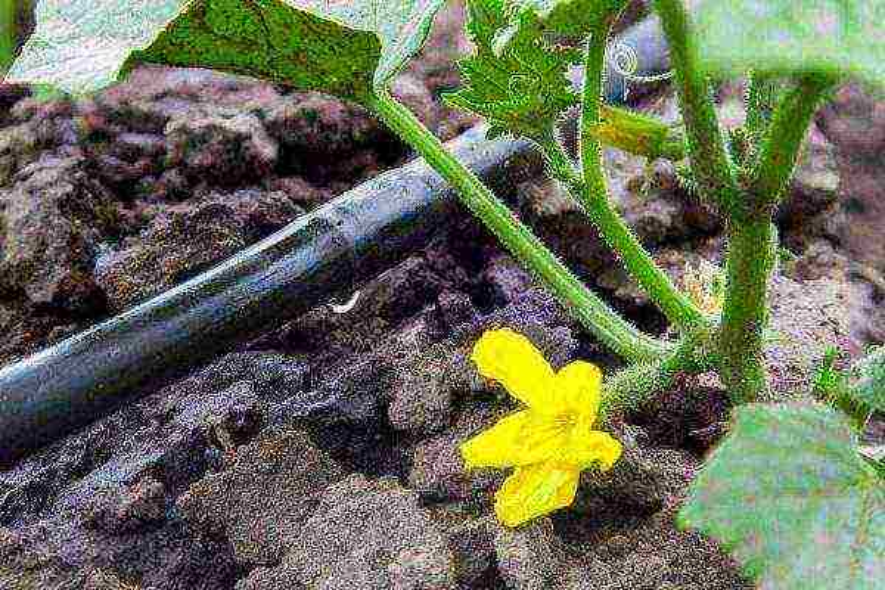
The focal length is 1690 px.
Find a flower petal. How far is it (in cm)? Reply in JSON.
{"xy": [516, 441], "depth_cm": 36.6}
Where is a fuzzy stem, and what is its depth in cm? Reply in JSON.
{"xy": [599, 193], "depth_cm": 38.9}
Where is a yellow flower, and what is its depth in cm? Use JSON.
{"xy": [539, 428], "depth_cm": 36.7}
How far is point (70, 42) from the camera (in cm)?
37.3
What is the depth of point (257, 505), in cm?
40.0
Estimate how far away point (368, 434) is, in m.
0.420
